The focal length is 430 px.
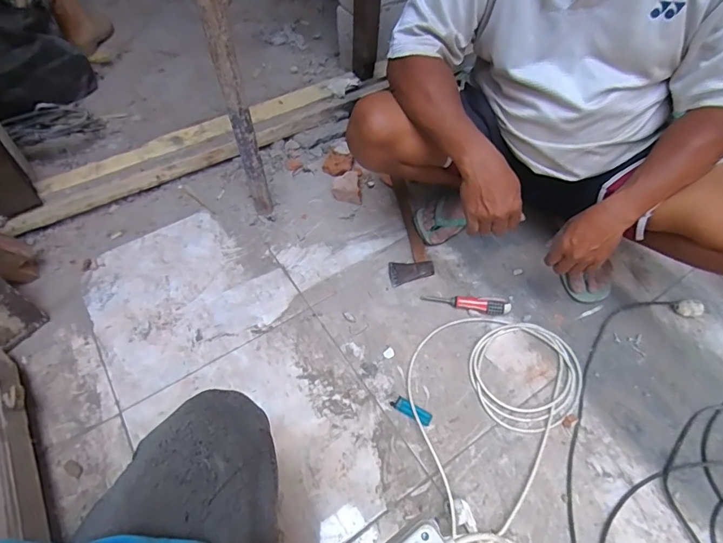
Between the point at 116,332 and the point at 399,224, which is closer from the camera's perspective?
the point at 116,332

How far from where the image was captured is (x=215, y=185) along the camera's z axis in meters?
1.089

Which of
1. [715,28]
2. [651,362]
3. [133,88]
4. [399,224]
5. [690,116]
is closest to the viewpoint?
[715,28]

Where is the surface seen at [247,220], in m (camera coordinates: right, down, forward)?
(-0.275, -0.122, 1.028)

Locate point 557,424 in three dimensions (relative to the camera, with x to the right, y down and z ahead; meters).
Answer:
(0.348, 0.272, 0.758)

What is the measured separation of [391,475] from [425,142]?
0.570 m

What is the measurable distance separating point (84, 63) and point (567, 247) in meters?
1.418

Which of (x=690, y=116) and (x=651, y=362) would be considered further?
(x=651, y=362)

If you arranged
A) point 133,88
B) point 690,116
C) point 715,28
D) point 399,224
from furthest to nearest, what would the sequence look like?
point 133,88, point 399,224, point 690,116, point 715,28

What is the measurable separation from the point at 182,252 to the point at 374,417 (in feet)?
1.911

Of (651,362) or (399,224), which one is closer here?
(651,362)

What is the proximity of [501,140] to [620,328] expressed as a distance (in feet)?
1.482

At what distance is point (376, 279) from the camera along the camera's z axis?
37.10 inches

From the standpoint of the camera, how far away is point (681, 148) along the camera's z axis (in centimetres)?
67.8

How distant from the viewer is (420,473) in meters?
0.716

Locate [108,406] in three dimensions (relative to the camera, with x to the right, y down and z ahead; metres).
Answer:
(-0.467, 0.249, 0.789)

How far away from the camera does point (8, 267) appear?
0.876 meters

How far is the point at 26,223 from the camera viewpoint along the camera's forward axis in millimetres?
981

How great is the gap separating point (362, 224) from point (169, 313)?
0.473 m

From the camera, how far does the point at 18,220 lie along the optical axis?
3.182 feet

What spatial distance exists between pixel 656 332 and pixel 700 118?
416 millimetres

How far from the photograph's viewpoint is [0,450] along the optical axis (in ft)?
2.143

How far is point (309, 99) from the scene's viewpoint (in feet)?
4.012
